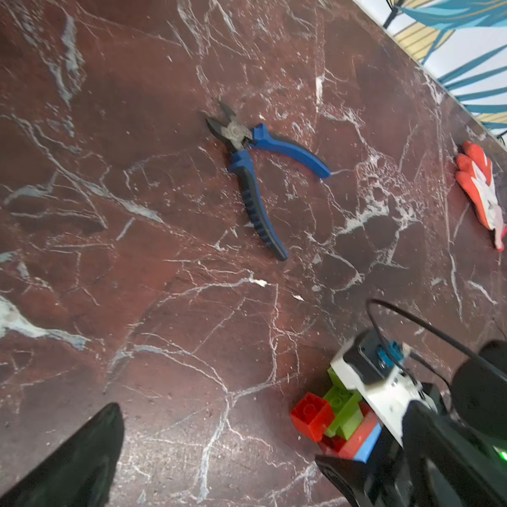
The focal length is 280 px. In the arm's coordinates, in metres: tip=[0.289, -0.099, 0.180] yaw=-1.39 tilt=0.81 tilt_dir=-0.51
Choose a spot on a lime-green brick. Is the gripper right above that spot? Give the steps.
Lime-green brick: pixel (344, 400)
Going straight down, the gripper lands at: (149, 341)
Gap right in the image ≈ 0.191 m
Gap up in the image ≈ -0.068 m
Image right, in the arm's axes = (cos(yaw), sin(yaw)) = (cos(-1.39), sin(-1.39)) = (0.180, -0.984)
Image up, in the arm's axes = (-sin(yaw), cos(yaw)) = (0.984, 0.180)
Move = gap right · image right + gap up · image up = 0.191 · (0.180, -0.984) + (-0.068) · (0.984, 0.180) = (-0.033, -0.200) m
Target = tip + move = (0.289, -0.099) + (-0.033, -0.200) = (0.256, -0.299) m
Length of the move = √((-0.033)² + (-0.200)²) = 0.203 m
Lined up (within 0.02 m)? 0.203 ≥ 0.02, so no
